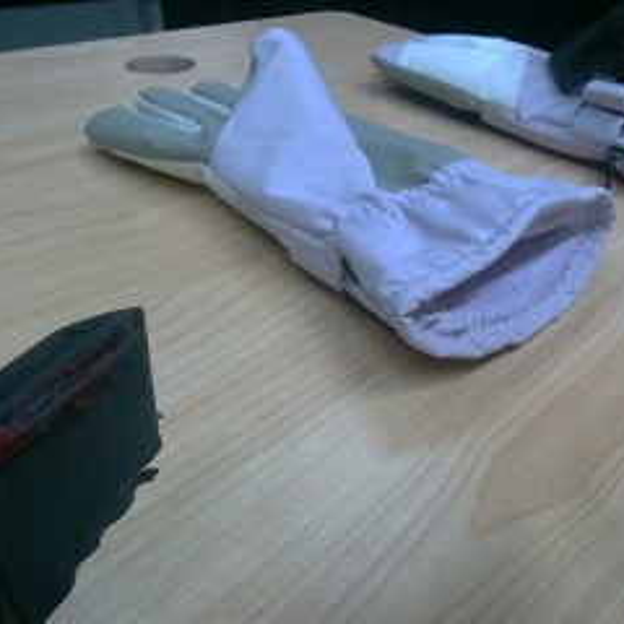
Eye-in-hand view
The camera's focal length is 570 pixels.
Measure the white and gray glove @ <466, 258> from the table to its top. 56 mm
